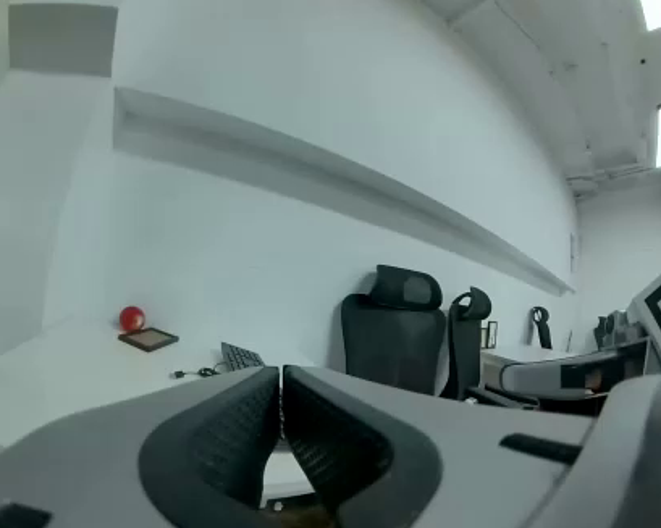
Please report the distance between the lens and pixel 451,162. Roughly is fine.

46 inches, roughly.

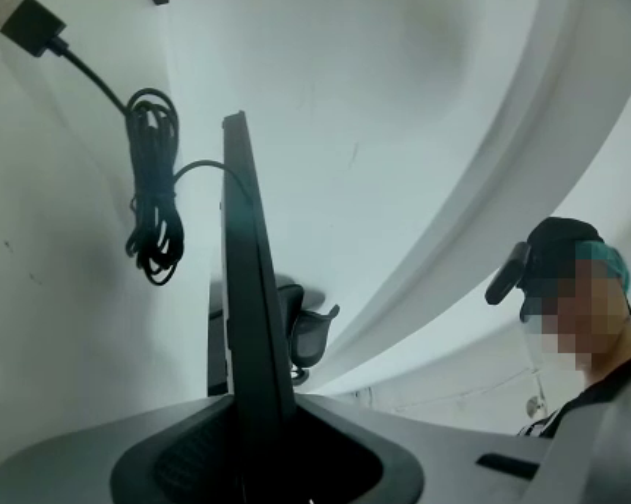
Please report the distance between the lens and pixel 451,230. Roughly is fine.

25 inches, roughly.

